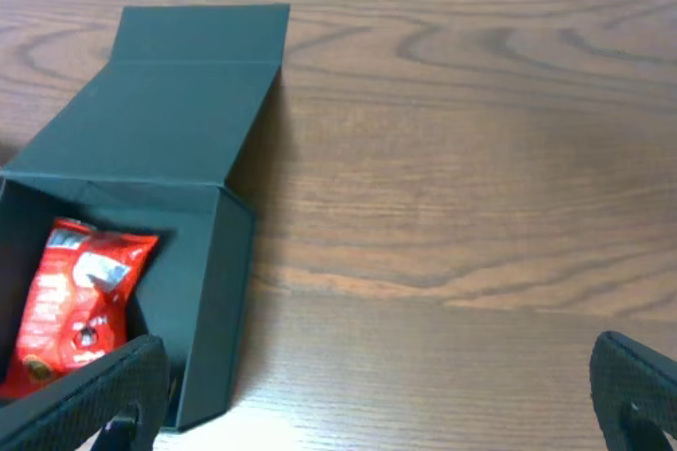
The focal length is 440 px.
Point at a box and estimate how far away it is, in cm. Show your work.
Pixel: (125, 164)
Edges: (3, 189), (253, 226)
Span in pixels = √((253 - 3)² + (226 - 189)²) = 253 px
Real span ≈ 20.8 cm
Distance = focal length · real span / span in pixels = 440 · 20.8 / 253 = 36.2 cm
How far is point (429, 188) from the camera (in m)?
0.411
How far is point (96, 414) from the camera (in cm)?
7.6
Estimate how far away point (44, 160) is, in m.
0.372
